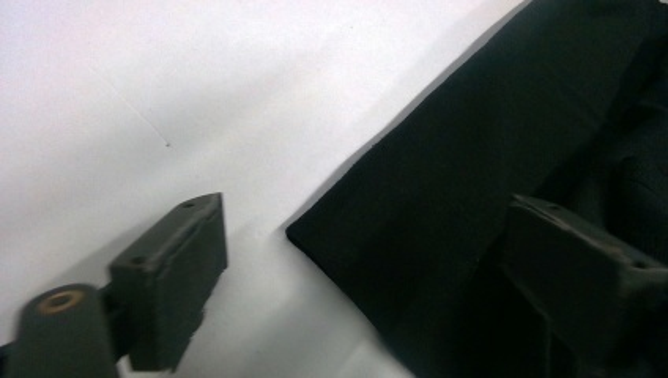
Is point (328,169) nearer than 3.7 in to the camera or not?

no

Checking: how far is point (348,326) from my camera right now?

113 mm

